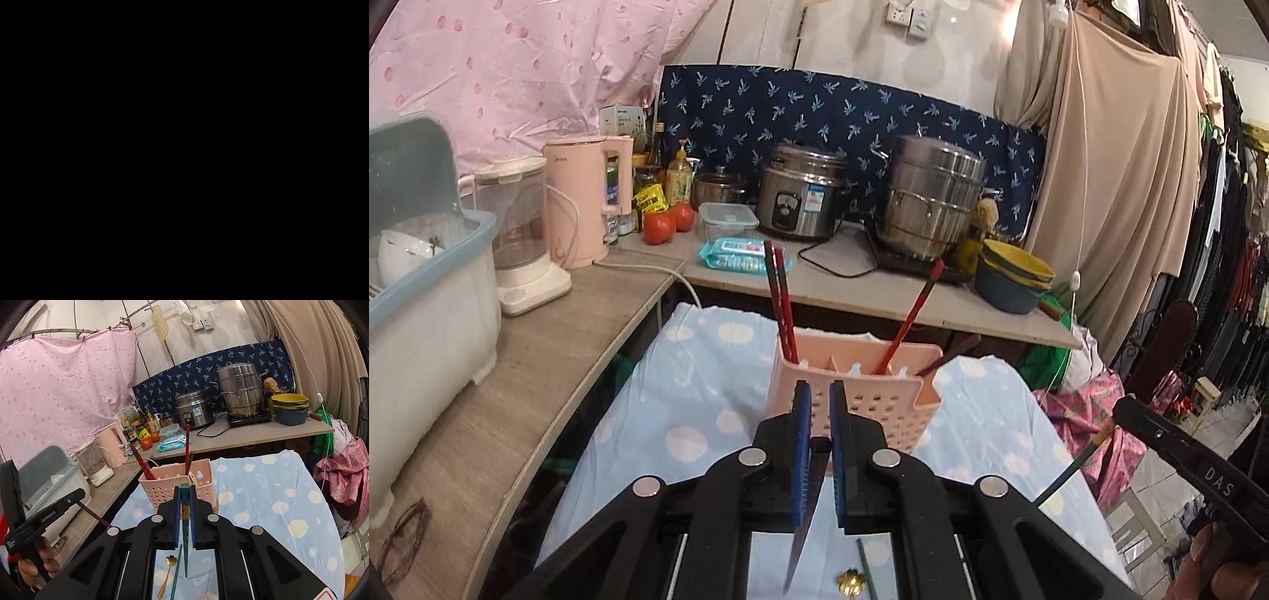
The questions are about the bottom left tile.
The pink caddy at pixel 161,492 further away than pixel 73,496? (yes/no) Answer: yes
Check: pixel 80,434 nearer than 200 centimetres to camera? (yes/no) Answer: yes
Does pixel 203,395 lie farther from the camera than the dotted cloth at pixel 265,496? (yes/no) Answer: yes
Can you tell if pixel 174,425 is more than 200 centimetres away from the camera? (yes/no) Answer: no
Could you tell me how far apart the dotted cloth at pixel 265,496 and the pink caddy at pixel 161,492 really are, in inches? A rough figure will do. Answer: It comes to 12 inches.
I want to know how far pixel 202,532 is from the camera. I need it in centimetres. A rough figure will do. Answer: Around 7 centimetres.
